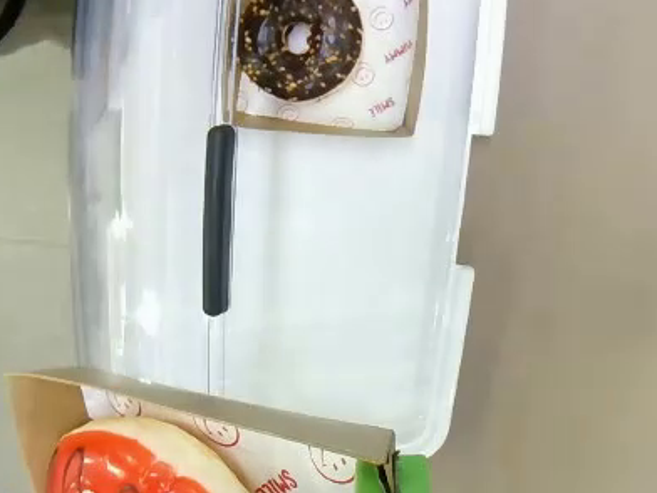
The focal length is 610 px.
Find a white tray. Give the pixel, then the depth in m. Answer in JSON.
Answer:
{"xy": [357, 277], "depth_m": 0.483}

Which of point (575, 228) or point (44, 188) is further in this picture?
point (44, 188)

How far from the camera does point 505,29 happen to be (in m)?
0.428

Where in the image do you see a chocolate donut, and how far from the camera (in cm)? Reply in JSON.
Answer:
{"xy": [302, 36], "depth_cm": 42.9}

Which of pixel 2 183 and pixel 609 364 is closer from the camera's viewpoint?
pixel 609 364

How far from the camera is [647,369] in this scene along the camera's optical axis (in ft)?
1.517

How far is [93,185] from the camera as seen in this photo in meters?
0.477

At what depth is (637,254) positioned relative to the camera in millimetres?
445

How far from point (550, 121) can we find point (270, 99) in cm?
21.3

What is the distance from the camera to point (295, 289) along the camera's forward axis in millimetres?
496

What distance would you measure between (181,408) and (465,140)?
0.318 metres

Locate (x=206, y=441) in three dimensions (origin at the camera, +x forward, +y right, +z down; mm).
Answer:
(176, -37, 59)

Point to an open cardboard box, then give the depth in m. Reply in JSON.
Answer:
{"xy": [186, 406], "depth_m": 0.182}

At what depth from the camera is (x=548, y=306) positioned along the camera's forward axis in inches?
18.40

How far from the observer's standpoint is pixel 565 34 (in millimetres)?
421

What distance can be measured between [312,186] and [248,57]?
11.2cm

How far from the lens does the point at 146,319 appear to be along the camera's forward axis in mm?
525

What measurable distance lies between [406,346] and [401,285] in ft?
0.169

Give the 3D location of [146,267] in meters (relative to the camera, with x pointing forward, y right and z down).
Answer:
(0.513, -0.158, 0.016)
